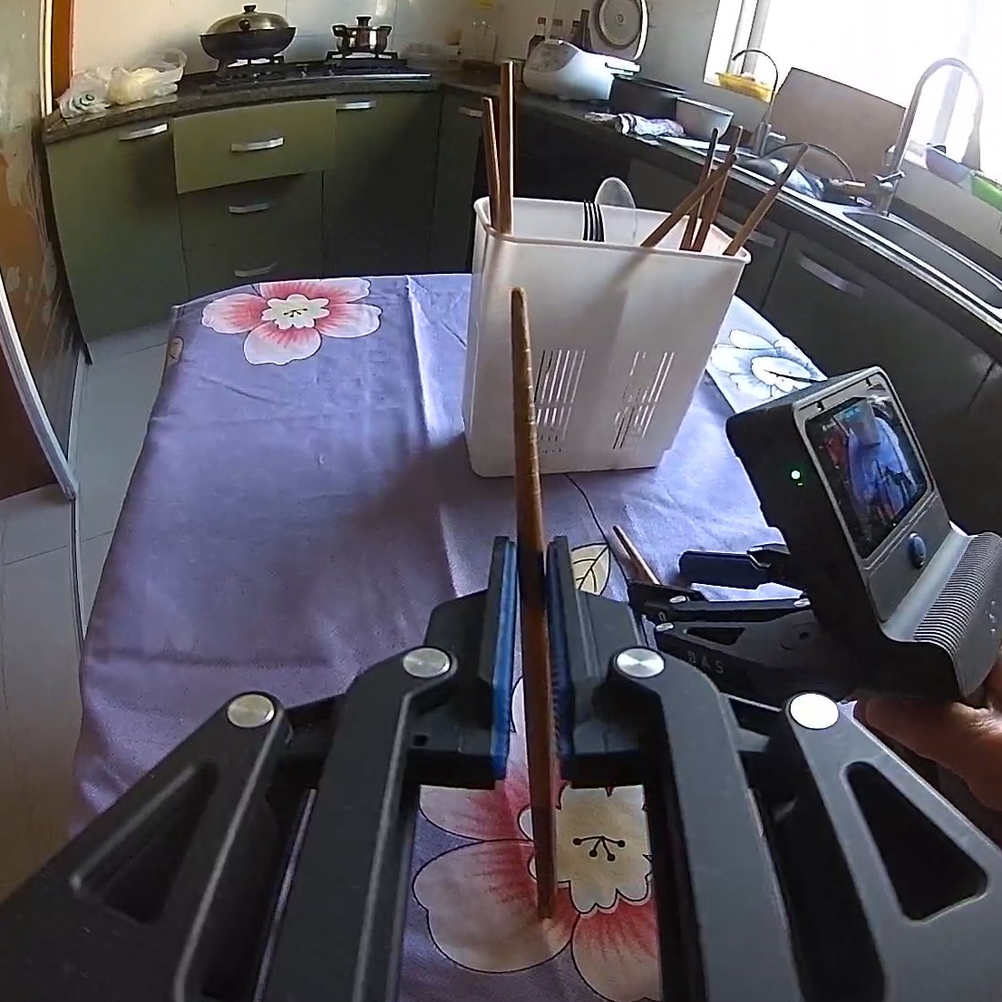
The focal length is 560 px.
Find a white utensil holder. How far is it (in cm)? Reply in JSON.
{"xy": [606, 342], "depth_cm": 28.8}
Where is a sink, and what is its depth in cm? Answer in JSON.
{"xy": [932, 250], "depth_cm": 92.3}
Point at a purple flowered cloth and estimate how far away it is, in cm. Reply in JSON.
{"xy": [279, 479], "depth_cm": 31.2}
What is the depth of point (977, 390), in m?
0.609
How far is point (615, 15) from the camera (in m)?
1.399
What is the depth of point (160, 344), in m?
1.547
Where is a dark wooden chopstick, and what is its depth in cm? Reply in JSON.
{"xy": [527, 460], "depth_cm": 13.8}
